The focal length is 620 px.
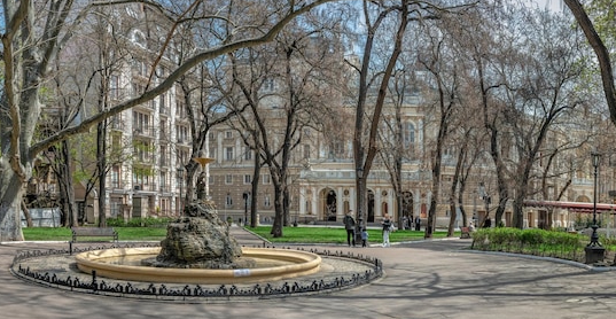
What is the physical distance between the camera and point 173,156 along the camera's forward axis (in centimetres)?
7102

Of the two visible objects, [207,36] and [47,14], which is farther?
[207,36]

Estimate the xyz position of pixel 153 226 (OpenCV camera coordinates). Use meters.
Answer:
(-11.24, 4.87, 44.48)

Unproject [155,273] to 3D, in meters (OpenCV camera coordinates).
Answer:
(-3.26, 2.44, 13.10)

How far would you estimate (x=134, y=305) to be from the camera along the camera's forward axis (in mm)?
10875

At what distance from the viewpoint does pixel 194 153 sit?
34224 millimetres

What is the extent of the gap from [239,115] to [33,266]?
63.6 feet

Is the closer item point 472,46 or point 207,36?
point 472,46

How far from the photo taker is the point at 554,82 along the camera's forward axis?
111 ft

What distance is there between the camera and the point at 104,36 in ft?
94.2

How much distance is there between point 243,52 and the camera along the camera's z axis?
33084 mm

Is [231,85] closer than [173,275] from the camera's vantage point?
No

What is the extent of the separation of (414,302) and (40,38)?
16.2 metres

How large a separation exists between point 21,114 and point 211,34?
11.0 metres

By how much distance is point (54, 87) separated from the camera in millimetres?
38388

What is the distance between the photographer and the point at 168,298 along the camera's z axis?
37.3ft

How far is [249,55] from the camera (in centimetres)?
3263

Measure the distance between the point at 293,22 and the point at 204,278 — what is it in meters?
16.9

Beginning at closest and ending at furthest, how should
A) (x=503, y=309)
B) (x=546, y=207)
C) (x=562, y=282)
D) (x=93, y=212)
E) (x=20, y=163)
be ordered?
(x=503, y=309), (x=562, y=282), (x=20, y=163), (x=546, y=207), (x=93, y=212)

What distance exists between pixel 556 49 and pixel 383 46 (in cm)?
1067

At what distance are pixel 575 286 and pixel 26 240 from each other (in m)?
20.6

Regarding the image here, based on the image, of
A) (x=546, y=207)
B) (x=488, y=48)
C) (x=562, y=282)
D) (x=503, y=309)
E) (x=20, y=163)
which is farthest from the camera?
(x=546, y=207)

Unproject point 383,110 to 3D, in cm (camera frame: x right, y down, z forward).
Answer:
(674, -434, 5487)
